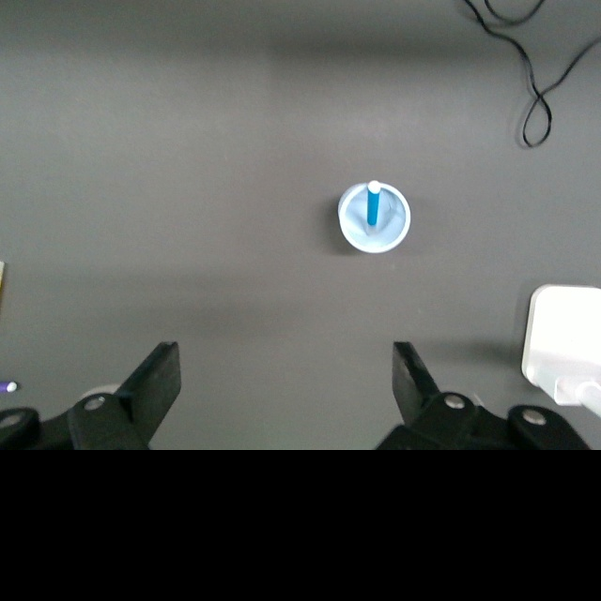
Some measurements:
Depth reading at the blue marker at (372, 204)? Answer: about 18.7 inches
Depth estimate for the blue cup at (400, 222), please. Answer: about 19.3 inches
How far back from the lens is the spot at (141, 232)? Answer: about 22.5 inches
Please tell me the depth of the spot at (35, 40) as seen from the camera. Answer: about 21.0 inches
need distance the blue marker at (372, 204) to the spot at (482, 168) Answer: about 8.0 inches
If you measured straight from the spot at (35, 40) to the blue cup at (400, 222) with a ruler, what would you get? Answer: about 23.4 inches
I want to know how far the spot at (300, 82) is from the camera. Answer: about 21.1 inches
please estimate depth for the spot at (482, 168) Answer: about 21.6 inches
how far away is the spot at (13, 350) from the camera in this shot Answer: about 23.8 inches
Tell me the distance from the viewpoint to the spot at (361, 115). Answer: about 21.3 inches
